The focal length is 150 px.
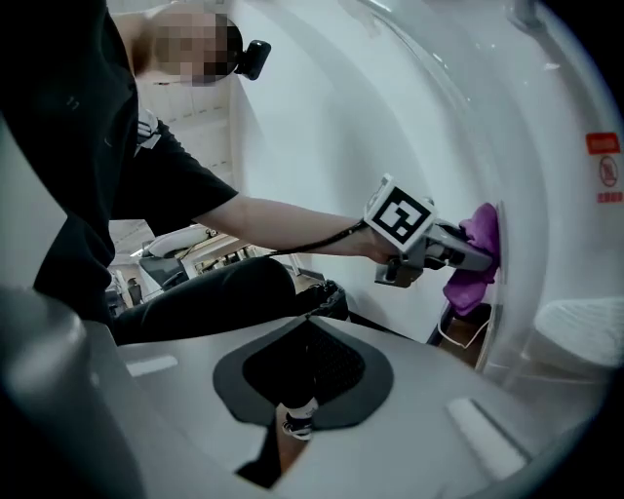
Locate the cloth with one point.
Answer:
[487,227]

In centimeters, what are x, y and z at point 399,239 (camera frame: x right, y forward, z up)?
(10.9, 16.2, 0.7)

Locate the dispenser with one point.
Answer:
(555, 175)

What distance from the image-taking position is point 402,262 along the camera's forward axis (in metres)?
0.187

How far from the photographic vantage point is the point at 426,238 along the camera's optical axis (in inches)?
6.27

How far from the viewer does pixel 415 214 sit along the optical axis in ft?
0.465

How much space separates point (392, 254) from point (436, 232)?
71 mm

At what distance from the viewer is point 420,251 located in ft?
0.549

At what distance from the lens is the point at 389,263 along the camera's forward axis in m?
0.213

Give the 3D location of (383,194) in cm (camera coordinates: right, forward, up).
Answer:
(8.6, 15.5, 5.8)

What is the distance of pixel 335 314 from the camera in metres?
0.520

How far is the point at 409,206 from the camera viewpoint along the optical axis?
143 mm

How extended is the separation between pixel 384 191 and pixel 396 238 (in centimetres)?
5.8

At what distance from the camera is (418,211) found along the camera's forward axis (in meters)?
0.139
